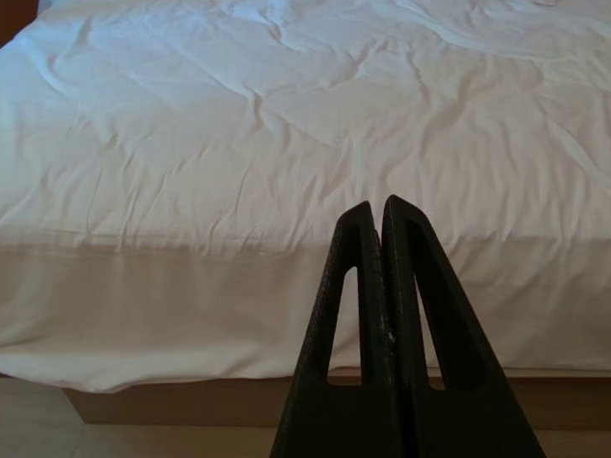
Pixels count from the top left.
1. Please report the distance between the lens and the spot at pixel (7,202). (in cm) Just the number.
70.9
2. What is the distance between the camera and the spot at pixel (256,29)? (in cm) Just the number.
104.4
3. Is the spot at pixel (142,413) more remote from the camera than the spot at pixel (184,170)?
Yep
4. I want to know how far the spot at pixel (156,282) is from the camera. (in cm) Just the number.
70.7
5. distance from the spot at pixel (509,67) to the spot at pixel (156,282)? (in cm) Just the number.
64.9
